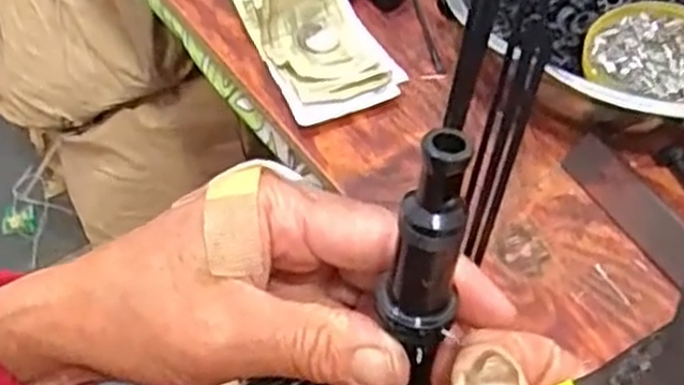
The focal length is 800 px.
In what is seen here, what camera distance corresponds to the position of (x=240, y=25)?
57.3 centimetres

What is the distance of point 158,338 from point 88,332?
27 millimetres

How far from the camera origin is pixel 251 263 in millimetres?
251

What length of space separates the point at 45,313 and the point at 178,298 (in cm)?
5.1

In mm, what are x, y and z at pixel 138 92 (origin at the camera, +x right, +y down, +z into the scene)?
(-255, -125, 989)

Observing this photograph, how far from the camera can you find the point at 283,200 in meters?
0.252

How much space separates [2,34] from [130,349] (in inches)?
39.63

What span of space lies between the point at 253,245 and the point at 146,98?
31.47 inches

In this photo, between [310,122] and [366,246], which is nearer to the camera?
[366,246]

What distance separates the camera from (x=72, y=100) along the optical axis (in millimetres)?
1033

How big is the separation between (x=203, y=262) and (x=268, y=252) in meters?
0.021

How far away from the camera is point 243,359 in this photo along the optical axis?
24.0 centimetres

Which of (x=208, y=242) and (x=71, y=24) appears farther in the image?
(x=71, y=24)

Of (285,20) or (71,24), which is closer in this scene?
(285,20)

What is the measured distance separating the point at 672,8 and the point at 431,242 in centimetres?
37.2

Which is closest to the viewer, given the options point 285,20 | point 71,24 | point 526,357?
point 526,357

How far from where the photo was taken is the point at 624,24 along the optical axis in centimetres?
50.8

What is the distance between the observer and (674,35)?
501mm

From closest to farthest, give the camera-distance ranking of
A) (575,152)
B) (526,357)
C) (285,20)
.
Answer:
(526,357) → (575,152) → (285,20)

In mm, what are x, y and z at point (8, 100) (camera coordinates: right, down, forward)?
(-486, -134, 1140)

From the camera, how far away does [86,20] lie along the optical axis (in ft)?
3.123

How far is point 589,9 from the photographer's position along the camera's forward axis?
53.4 centimetres

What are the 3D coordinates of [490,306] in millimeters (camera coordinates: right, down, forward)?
(44, 34, 245)
